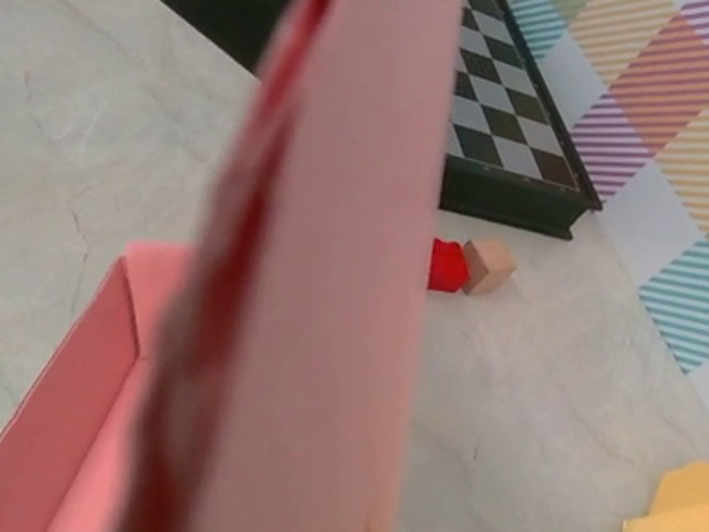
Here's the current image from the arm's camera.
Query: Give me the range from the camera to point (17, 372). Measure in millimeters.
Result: 342 millimeters
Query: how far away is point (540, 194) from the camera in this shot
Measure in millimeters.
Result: 594 millimeters
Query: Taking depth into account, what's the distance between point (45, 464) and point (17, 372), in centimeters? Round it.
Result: 16 centimeters
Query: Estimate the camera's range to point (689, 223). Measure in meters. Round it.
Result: 0.60 meters
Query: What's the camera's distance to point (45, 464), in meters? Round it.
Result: 0.20 meters
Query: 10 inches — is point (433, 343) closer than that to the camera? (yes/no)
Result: No
